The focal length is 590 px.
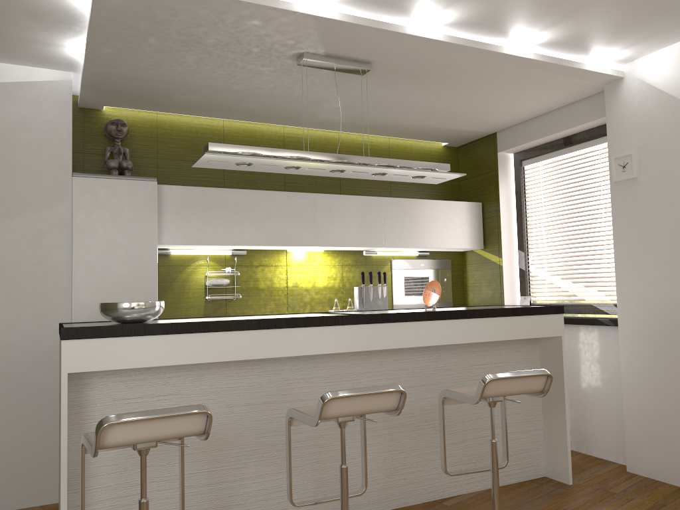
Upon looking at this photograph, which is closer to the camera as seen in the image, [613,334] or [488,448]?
[488,448]

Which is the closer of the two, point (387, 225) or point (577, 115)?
point (577, 115)

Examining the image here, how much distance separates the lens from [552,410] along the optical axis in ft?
12.7

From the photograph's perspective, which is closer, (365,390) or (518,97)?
(365,390)

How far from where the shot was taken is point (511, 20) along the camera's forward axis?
130 inches

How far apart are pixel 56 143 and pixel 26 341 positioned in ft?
4.18

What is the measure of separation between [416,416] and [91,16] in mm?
2801

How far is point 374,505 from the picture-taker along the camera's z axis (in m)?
3.35

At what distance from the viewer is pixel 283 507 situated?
311 cm

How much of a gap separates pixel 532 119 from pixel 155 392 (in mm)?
3712

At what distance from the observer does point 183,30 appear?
3126mm

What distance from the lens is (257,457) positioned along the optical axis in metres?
3.07

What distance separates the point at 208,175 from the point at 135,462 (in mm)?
2496

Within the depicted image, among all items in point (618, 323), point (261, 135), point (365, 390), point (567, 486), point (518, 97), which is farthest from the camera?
point (261, 135)

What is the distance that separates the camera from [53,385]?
3696mm

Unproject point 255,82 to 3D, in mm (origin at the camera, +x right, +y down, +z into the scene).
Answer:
(-563, -1146, 3918)

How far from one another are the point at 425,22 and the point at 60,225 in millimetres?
2577

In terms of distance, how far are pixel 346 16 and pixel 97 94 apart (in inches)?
77.7

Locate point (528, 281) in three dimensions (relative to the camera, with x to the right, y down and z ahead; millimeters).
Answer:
(1668, 232, 5219)

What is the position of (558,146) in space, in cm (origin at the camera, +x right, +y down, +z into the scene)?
(181, -90, 487)

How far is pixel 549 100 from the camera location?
4459mm

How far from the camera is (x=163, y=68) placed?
3.64 m

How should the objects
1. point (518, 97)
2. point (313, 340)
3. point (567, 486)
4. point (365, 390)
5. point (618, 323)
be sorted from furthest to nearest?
point (518, 97) → point (618, 323) → point (567, 486) → point (313, 340) → point (365, 390)
